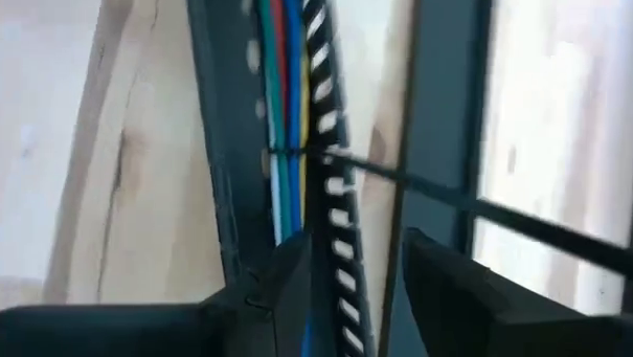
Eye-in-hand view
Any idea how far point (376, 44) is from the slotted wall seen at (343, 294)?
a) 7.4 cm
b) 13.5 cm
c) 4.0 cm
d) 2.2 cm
b)
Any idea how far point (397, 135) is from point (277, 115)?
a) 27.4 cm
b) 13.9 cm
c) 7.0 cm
c)
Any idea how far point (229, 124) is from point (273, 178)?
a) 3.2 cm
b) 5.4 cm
a)
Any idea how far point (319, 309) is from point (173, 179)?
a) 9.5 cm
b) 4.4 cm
a)
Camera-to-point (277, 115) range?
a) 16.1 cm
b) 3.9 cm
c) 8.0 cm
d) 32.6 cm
a)
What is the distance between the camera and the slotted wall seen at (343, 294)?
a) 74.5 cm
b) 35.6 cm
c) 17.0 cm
c)
